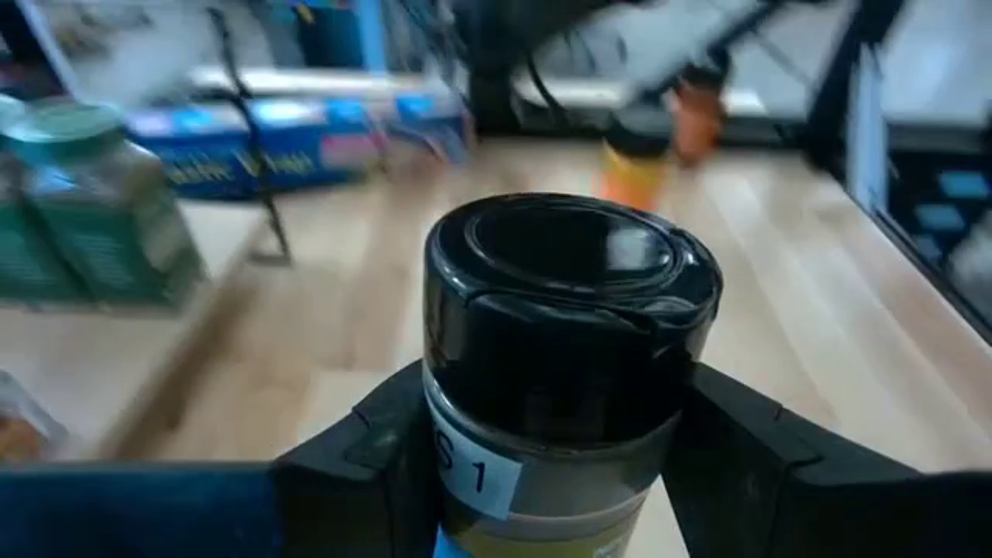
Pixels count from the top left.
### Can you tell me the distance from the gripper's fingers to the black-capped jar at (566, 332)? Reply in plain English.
I estimate 2.0 inches.

